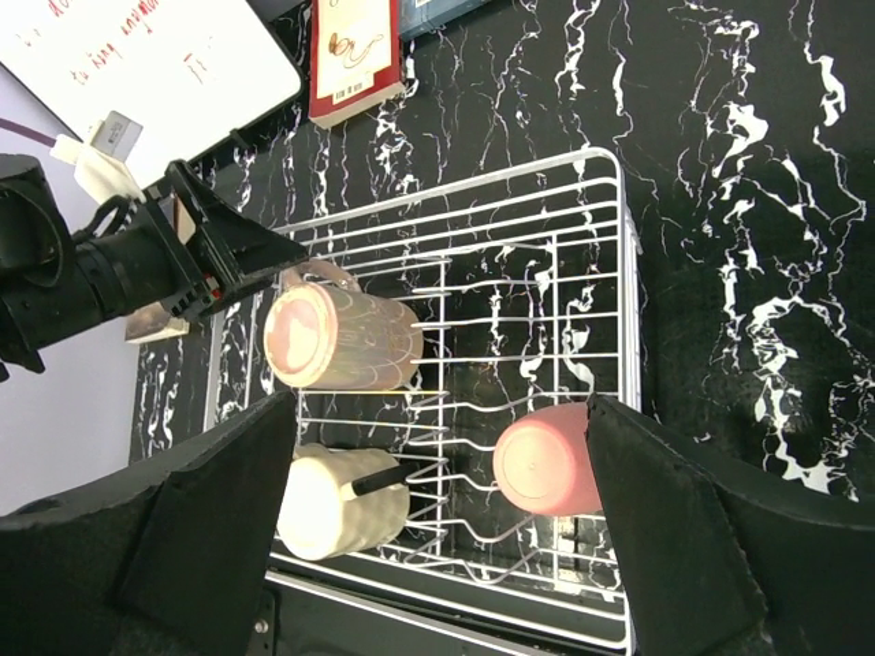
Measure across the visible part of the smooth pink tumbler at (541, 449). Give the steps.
Physical size ~ 5.9 cm
Edge pixels: (536, 411), (551, 514)
Size in pixels = sqrt((551 - 536)**2 + (514 - 411)**2) = 104 px
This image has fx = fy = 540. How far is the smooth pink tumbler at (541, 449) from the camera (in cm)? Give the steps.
Depth = focal length * physical size / size in pixels = 540 * 5.9 / 104 = 30.6 cm
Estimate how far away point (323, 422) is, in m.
0.587
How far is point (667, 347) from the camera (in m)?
0.400
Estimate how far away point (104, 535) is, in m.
0.067
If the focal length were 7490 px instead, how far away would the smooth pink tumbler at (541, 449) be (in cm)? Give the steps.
Depth = focal length * physical size / size in pixels = 7490 * 5.9 / 104 = 424.9 cm
